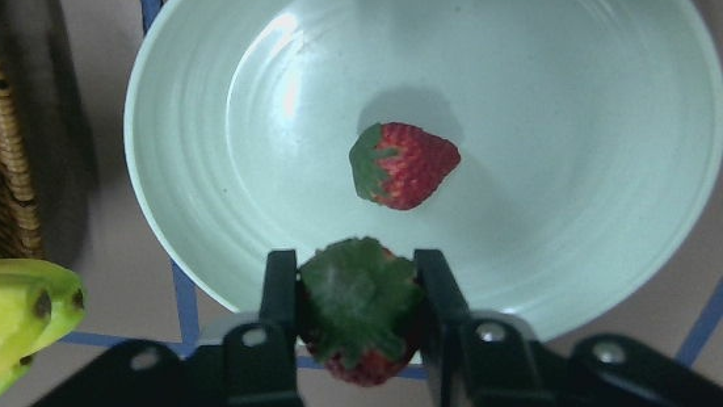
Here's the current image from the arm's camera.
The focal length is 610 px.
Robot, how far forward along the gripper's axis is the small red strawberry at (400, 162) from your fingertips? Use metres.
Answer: 0.051 m.
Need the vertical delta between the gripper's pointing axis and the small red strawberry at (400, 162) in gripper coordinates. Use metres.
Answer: 0.019 m up in the tool frame.
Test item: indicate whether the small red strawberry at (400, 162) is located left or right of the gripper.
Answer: Confirmed: right.
